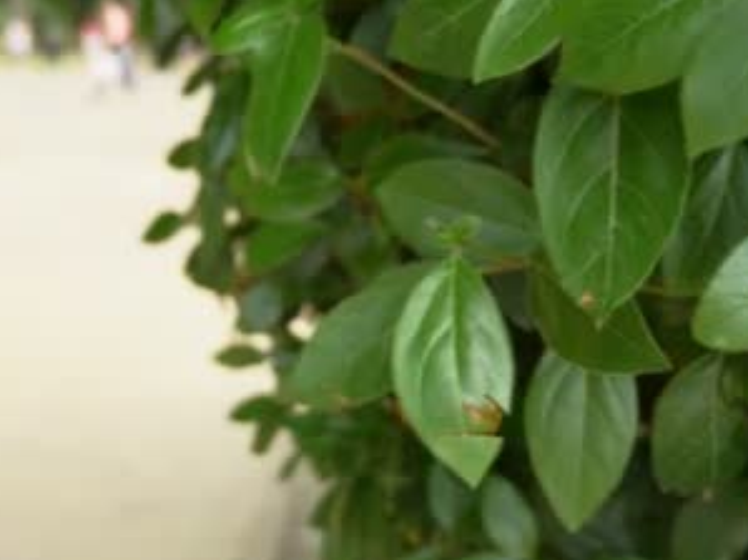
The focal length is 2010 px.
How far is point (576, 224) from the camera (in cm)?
44.9
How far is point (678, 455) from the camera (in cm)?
46.8
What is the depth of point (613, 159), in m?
0.449
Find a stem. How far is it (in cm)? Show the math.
Location: (415, 91)
Edges: (332, 41), (500, 146)
Size in the image = √((500 − 332)² + (146 − 41)²) = 198 px
Physical size ≈ 4.7 cm
Depth = focal length × physical size ÷ size in the image = 2010 × 4.7 ÷ 198 = 47.7 cm
